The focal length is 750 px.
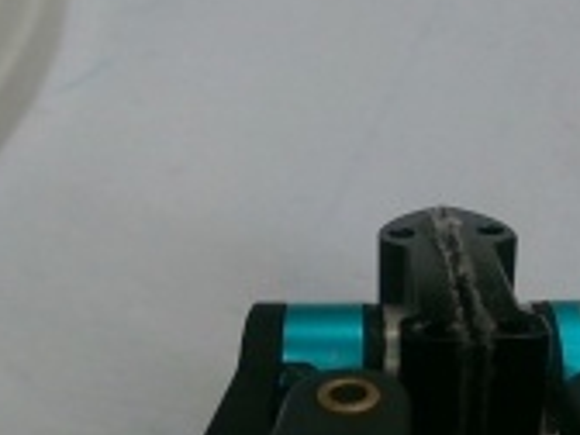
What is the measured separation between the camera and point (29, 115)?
0.192 meters

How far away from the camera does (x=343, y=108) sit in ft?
0.616

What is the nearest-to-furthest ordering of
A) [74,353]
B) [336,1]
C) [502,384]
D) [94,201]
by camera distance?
1. [502,384]
2. [74,353]
3. [94,201]
4. [336,1]

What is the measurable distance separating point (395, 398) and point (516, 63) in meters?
0.146

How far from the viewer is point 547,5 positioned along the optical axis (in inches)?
8.04

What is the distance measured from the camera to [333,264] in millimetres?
164

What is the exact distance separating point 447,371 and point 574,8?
0.161 m

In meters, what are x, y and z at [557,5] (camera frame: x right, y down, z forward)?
(0.074, -0.059, 0.204)

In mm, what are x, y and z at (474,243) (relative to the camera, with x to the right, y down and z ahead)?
(23, 3, 90)

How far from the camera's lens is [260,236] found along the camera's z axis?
16.9 centimetres

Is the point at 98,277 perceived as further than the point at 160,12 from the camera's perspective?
No

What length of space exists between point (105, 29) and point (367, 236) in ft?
0.311

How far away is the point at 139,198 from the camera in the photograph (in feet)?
0.579

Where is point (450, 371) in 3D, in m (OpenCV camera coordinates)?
(0.016, 0.016, 0.074)

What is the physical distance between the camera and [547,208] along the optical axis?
6.62 inches

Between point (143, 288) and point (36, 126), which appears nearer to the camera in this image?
point (143, 288)

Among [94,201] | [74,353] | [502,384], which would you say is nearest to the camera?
[502,384]

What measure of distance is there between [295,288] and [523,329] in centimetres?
9.0

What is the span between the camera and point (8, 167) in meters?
0.184

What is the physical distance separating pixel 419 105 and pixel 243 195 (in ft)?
0.165

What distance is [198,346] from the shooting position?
6.12 inches

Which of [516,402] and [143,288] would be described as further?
[143,288]
